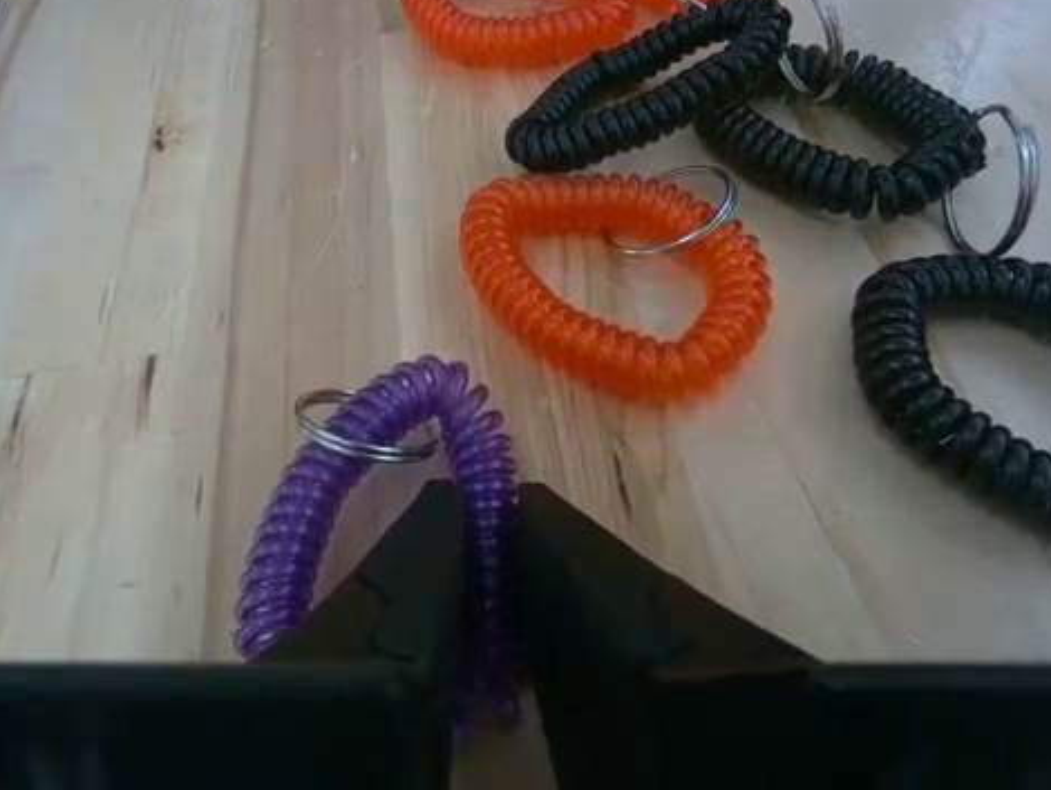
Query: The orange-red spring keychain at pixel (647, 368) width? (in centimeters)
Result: 5.1
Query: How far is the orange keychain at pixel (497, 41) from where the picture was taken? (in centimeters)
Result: 17.8
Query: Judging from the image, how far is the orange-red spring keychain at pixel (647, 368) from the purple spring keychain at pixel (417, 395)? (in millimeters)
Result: 39
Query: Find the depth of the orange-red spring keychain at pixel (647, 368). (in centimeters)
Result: 12.2
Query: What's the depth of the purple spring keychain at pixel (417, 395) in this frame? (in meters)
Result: 0.117
